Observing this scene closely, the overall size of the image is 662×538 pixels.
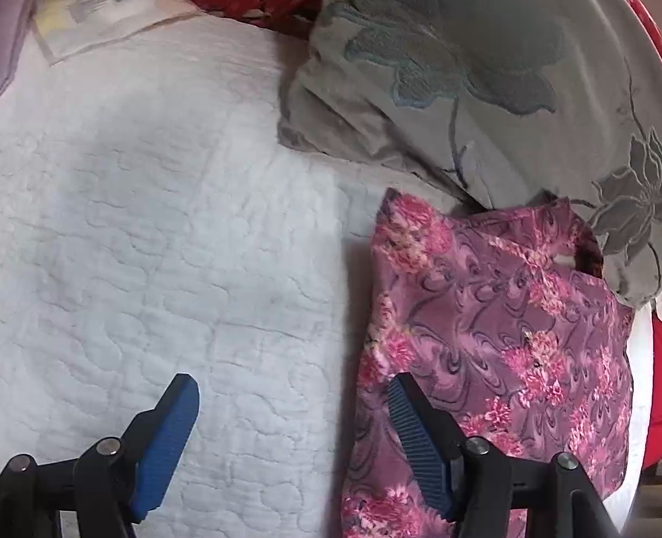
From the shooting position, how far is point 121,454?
0.059 meters

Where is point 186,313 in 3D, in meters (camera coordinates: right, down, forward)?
(-0.071, 0.022, 0.154)

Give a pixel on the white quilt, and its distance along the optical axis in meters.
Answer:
(119, 261), 0.149 meters

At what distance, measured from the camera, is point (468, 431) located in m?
0.169

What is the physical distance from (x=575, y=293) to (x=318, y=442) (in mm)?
256

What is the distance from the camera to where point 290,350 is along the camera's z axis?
16.8 centimetres

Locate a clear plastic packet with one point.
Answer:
(102,5)

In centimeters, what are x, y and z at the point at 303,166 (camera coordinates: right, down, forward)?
(-1.7, -6.8, 21.5)

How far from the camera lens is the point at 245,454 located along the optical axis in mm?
142

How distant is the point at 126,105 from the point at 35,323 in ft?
0.522

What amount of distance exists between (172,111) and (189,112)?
12 millimetres

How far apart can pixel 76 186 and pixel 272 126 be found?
138 millimetres

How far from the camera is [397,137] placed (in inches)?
8.44

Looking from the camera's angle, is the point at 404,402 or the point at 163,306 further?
the point at 163,306

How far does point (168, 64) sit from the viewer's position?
0.214 meters

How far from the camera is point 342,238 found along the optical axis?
206 mm

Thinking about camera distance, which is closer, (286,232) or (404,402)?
(404,402)

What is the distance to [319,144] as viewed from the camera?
0.218 m

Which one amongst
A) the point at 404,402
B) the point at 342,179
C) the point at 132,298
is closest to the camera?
the point at 404,402
